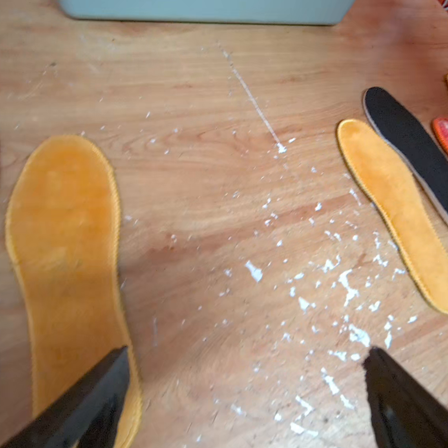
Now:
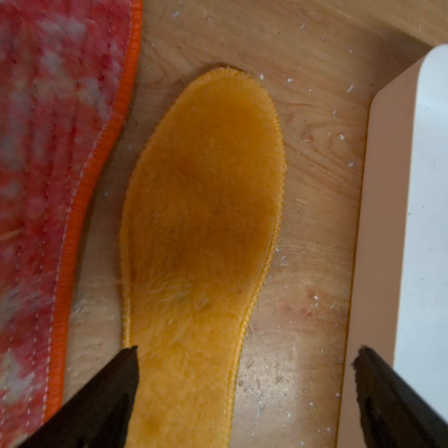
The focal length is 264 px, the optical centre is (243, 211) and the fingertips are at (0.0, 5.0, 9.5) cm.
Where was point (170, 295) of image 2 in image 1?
[50, 266]
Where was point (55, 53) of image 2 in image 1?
out of view
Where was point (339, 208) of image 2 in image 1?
[168, 178]
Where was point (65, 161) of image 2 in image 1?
out of view
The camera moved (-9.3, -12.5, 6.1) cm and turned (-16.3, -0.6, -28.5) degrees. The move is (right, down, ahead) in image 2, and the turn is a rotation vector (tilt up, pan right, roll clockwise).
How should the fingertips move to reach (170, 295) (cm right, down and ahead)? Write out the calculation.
Same point in image 1: (50, 266)
Lens distortion: small
Without the rotation = (50, 266) rotated by (16.3, 0.6, 28.5) degrees = (64, 93)
Shift in y = 93 − 295 = -202 px
Pixels from centre = 93 − 211 = -118 px
Depth = (focal length × move down − pixels from centre × move ahead) ÷ shift = (264 × (-12.5) − (-118) × 6.1) ÷ (-202) = (-3300 − (-719.8)) ÷ (-202) = -2580.2 ÷ (-202) = 12.8 cm
Right of the camera ≈ -3.5 cm
Down from the camera ≈ 3.8 cm
From the fingertips = (right, down, depth) − fingertips = (-3.5, 3.8, 12.8) − (0.0, 5.0, 9.5) = (-3.5, -1.2, 3.3) cm
Between the fingers? no
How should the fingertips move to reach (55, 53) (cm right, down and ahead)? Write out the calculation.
Same point in image 1: out of view, so can't triangulate
Depth ≈ 11.3 cm
Right of the camera ≈ -8.1 cm
Down from the camera ≈ -6.3 cm
From the fingertips = (right, down, depth) − fingertips = (-8.1, -6.3, 11.3) − (0.0, 5.0, 9.5) = (-8.1, -11.3, 1.8) cm
Between the fingers? no
